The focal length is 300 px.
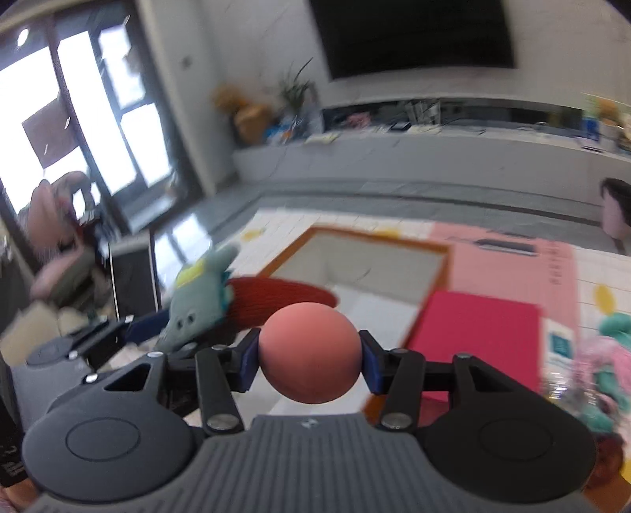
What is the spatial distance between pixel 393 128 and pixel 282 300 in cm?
179.9

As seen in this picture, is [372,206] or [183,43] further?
[183,43]

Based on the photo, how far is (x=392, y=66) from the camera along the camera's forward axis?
56.66 inches

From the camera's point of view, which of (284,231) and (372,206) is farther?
(372,206)

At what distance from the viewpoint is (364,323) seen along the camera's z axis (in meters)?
0.420

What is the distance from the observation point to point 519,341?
0.675 feet

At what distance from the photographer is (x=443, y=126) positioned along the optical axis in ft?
4.989

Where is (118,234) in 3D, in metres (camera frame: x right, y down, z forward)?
(-1.553, -0.249, 2.030)

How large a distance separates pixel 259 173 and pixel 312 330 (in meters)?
2.465

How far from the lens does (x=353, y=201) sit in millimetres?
1720

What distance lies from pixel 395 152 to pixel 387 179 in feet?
0.664

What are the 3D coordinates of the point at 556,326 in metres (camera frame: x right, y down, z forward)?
(0.316, 0.079, 0.276)

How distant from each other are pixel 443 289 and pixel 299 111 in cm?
201.1

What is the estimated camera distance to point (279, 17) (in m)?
1.599

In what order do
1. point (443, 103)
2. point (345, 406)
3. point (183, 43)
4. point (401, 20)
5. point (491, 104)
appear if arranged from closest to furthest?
point (345, 406) < point (401, 20) < point (491, 104) < point (443, 103) < point (183, 43)

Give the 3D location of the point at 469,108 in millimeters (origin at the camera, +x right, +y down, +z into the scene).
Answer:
(956, -945, 1419)

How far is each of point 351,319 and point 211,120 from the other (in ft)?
8.294

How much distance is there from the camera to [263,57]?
6.254ft

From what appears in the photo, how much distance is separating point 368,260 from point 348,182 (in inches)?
64.57

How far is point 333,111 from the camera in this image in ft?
6.426

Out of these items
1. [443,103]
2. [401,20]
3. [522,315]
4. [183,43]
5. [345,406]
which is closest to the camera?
[522,315]

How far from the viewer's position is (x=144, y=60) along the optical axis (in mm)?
1791

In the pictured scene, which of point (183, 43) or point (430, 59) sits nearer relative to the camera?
point (430, 59)
